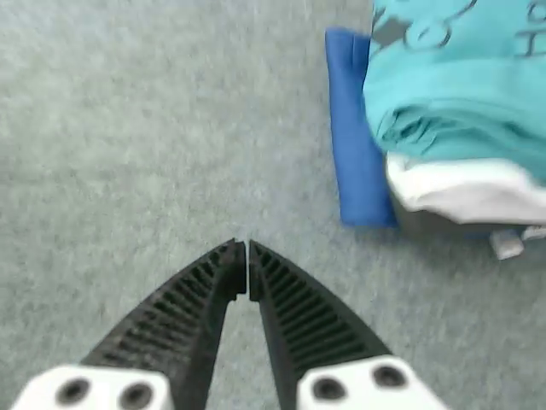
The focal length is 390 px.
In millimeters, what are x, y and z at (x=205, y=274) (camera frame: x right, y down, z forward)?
(-19, 22, 115)

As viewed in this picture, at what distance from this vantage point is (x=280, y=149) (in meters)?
0.276

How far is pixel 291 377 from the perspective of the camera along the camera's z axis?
0.268 ft

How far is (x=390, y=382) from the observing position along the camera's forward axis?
79 millimetres

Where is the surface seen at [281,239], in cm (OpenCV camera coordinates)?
(1.0, 2.6, 26.0)

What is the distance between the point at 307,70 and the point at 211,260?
0.688 feet

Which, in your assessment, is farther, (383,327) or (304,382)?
(383,327)

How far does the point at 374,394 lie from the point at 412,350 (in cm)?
19.1

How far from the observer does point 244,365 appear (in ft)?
0.797

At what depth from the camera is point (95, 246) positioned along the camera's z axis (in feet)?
0.865

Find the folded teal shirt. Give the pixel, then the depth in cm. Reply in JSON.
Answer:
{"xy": [460, 85], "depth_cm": 18.8}

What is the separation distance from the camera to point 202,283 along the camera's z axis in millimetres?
112

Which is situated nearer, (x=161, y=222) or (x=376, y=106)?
(x=376, y=106)

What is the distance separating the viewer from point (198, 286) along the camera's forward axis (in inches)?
4.28

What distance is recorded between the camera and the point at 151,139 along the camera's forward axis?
0.923ft

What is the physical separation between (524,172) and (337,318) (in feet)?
0.478

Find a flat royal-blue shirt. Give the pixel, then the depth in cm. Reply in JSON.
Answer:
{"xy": [354, 145], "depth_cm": 25.2}

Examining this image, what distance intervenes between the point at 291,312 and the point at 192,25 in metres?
0.269

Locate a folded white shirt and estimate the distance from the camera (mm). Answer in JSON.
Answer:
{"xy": [460, 188], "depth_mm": 190}

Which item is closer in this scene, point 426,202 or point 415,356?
point 426,202
